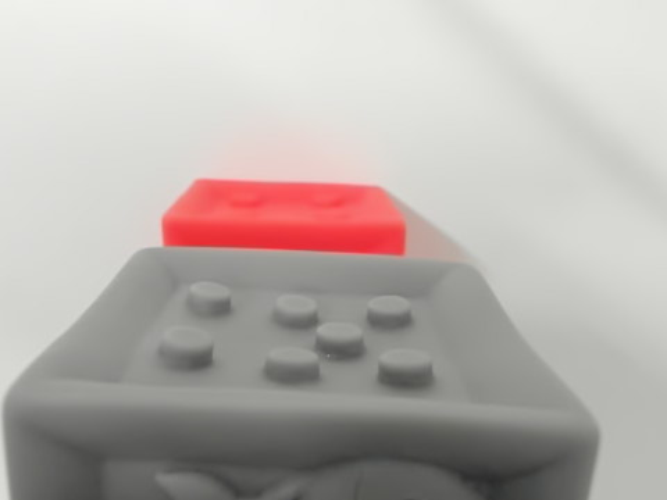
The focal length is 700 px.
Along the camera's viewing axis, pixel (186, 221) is 150 millimetres out.
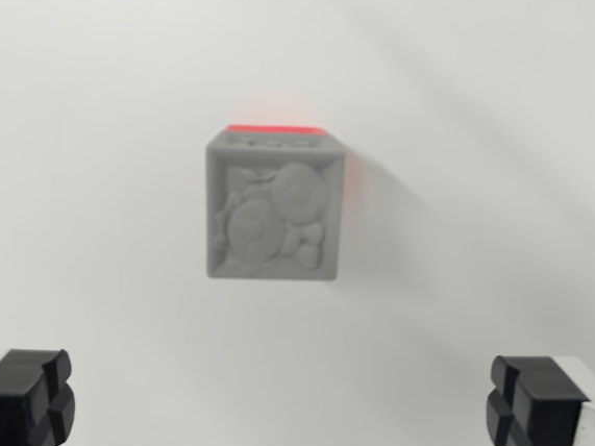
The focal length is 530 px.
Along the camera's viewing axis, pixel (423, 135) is 304 millimetres out.
